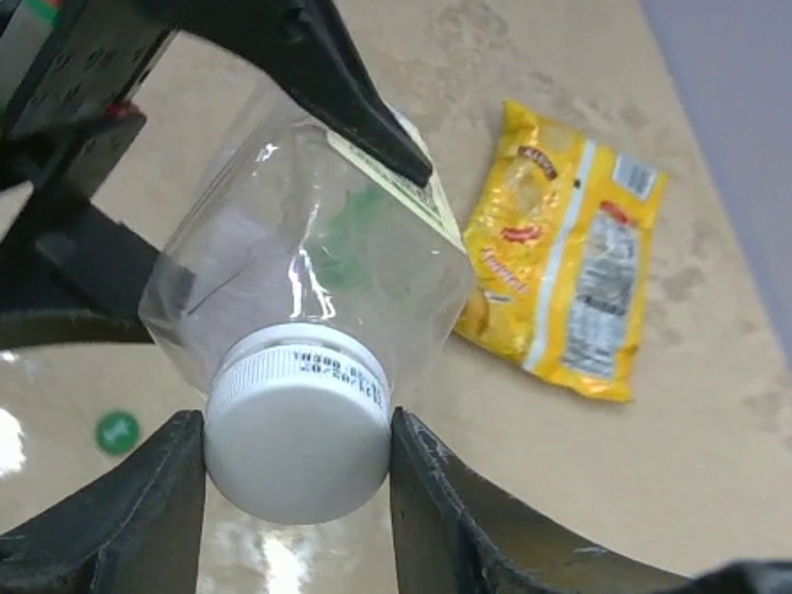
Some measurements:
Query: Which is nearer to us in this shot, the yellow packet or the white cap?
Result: the white cap
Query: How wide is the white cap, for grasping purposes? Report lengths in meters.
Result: 0.036 meters
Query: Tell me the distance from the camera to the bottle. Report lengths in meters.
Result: 0.169 meters
